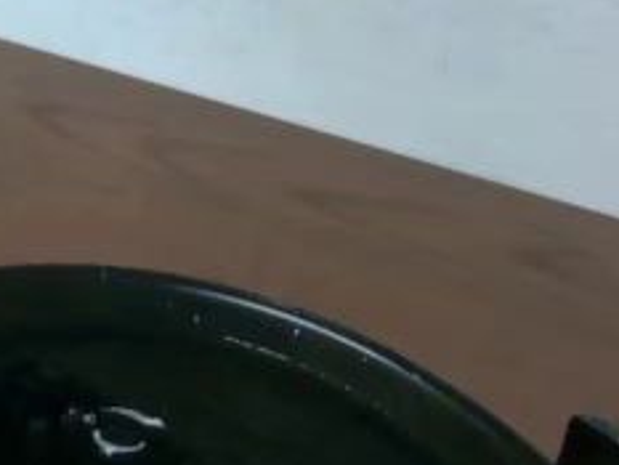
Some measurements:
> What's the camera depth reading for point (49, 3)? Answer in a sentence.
The depth of point (49, 3) is 0.633 m.
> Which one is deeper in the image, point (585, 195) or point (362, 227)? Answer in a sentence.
Of point (362, 227) and point (585, 195), the camera is farther from point (585, 195).
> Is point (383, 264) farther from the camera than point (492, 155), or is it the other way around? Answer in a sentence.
Of point (383, 264) and point (492, 155), the camera is farther from point (492, 155).
